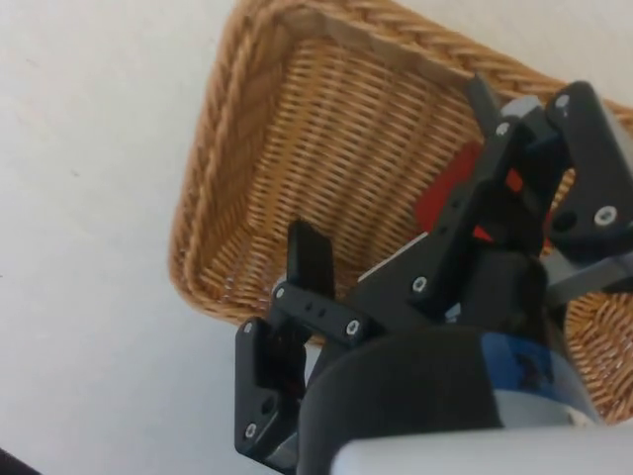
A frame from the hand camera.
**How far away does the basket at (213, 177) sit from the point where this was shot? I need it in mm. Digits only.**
295

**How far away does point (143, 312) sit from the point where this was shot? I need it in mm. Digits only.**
438

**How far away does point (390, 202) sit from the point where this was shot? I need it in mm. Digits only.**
357

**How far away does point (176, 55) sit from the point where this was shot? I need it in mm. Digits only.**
325

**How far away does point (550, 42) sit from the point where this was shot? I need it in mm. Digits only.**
308

